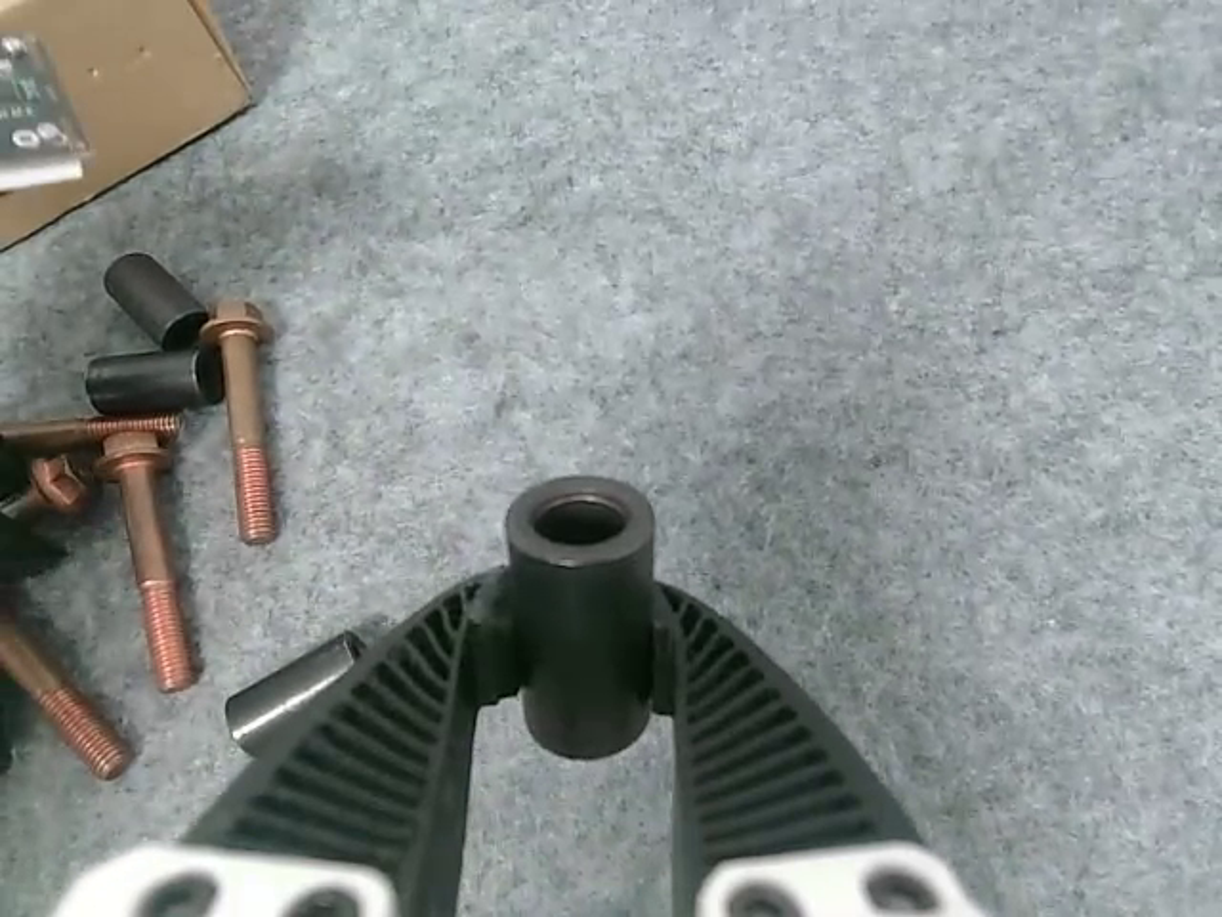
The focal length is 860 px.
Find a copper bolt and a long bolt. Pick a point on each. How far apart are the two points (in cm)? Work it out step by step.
Copper bolt: pixel (239, 325), depth: about 25.9 cm
Long bolt: pixel (83, 726), depth: about 22.3 cm
Difference across the image: about 11.2 cm
Depth difference = 25.9 - 22.3 = 3.6 cm
Distance = sqrt(difference across the image^2 + depth difference^2) = sqrt(11.2^2 + 3.6^2) = 11.8 cm
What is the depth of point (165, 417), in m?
0.258
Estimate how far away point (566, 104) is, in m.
0.300
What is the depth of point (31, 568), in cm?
25.0
